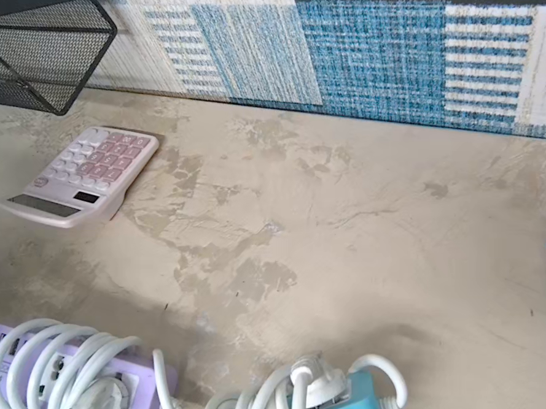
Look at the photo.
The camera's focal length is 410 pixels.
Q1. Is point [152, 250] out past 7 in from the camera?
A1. yes

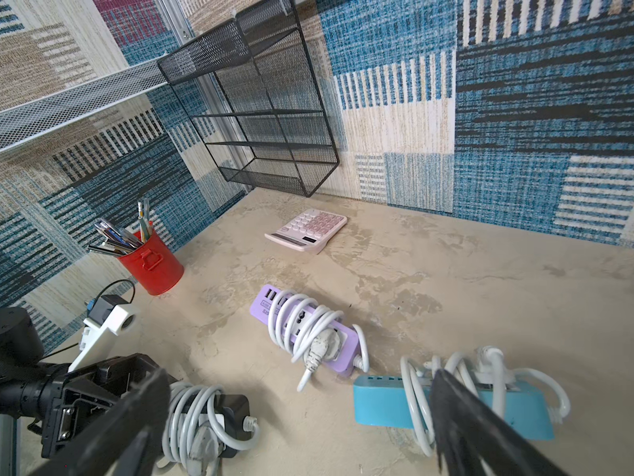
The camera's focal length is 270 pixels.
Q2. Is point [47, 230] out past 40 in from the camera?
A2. no

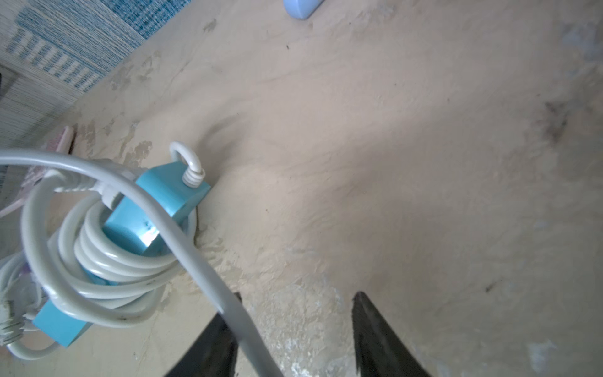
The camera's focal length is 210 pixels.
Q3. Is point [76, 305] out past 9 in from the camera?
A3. no

